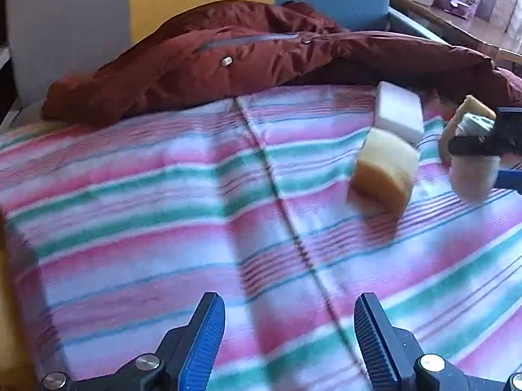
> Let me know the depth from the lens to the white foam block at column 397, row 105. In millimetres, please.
Somewhere near 354 millimetres.
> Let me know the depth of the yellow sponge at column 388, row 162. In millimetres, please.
Somewhere near 259 millimetres.
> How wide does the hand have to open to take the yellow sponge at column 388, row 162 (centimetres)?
Approximately 5.2 centimetres.
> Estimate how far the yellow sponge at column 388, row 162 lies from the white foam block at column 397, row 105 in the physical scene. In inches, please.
The distance is about 5.3 inches.
